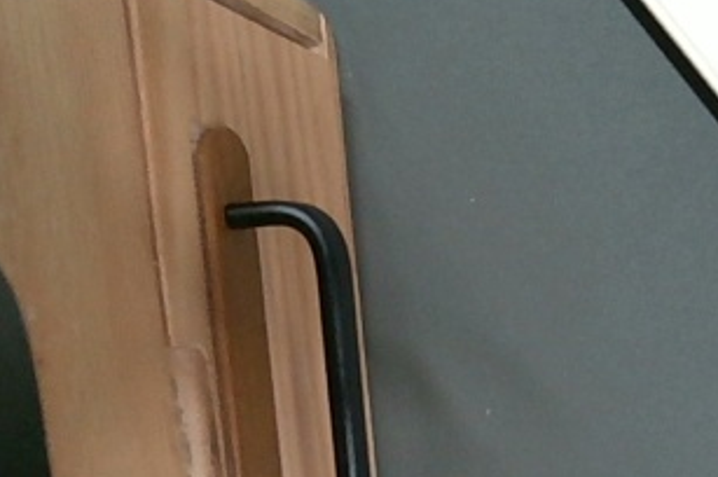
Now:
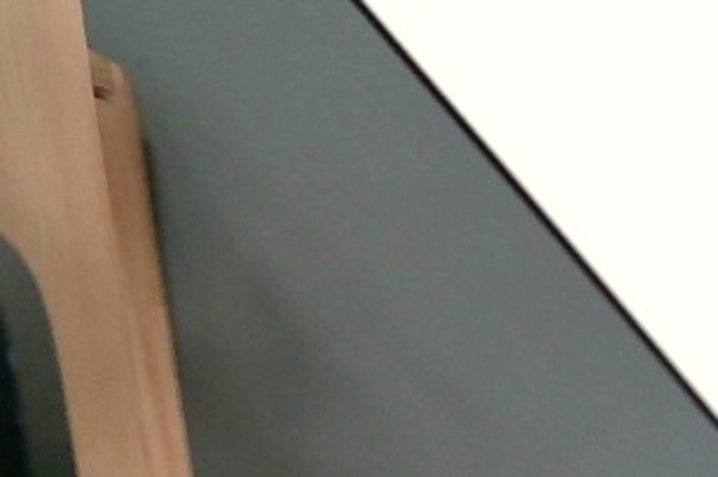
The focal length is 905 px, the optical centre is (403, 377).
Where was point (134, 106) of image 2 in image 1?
[335, 58]
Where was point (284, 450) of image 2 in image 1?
[474, 431]
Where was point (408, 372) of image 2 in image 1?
[616, 355]
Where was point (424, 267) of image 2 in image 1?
[643, 242]
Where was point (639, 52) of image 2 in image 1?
out of view
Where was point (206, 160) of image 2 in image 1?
[410, 118]
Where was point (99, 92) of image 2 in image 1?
[305, 43]
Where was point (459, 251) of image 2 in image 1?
[684, 226]
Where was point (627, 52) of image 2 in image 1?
out of view
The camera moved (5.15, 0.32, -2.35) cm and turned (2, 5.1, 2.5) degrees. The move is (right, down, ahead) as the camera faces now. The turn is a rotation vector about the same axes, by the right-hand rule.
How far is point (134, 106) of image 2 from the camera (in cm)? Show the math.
Match in image 1: (335, 58)
Lens distortion: small
Corrected for the turn = (335, 58) rotated by (-2, -5.1, -2.5) degrees = (241, 95)
Shift in x = 241 - 134 = 107 px
Pixels from centre = 241 - 403 = -162 px
Depth = (focal length · move right - pixels from centre · move ahead) / shift = (905 · 5.15 - (-162) · (-2.35)) / 107 = (4660.75 - 380.7) / 107 = 4280.05 / 107 = 40.0 cm
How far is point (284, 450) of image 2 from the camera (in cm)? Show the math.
Match in image 1: (474, 431)
Lens distortion: small
Corrected for the turn = (474, 431) rotated by (-2, -5.1, -2.5) degrees = (396, 461)
Shift in x = 396 - 284 = 112 px
Pixels from centre = 396 - 403 = -7 px
Depth = (focal length · move right - pixels from centre · move ahead) / shift = (905 · 5.15 - (-7) · (-2.35)) / 112 = (4660.75 - 16.45) / 112 = 4644.3 / 112 = 41.5 cm
